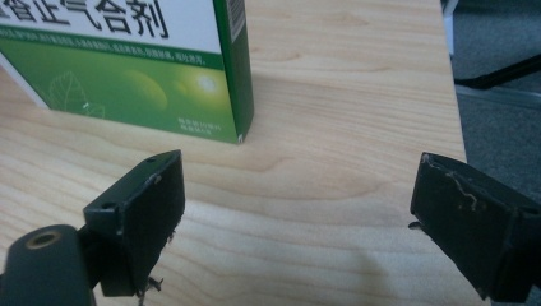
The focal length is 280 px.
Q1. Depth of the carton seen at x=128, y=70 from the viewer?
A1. I'd estimate 13 centimeters.

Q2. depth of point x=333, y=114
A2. It's 17 centimeters away.

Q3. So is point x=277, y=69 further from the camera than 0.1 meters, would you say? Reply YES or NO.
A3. YES

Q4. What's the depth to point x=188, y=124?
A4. Around 15 centimeters.

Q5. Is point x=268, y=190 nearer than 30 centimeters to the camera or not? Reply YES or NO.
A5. YES

